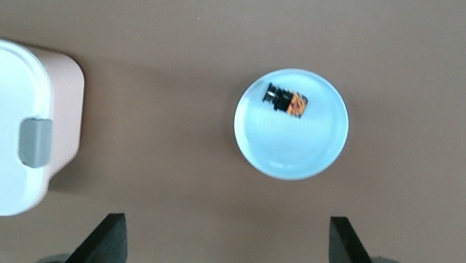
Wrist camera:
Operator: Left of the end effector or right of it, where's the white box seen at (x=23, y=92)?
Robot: left
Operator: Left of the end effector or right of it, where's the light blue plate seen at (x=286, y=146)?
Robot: right
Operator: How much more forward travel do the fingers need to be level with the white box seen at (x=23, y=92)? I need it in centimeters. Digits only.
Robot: 27
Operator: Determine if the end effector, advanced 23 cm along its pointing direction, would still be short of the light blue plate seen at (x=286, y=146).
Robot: Yes.
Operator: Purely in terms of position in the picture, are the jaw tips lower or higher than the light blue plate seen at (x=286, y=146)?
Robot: Lower.
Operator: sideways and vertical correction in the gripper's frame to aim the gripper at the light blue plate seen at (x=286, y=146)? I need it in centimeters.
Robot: 7 right / 7 down
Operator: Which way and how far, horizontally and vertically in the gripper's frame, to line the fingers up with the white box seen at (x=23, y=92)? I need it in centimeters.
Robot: 27 left / 4 up
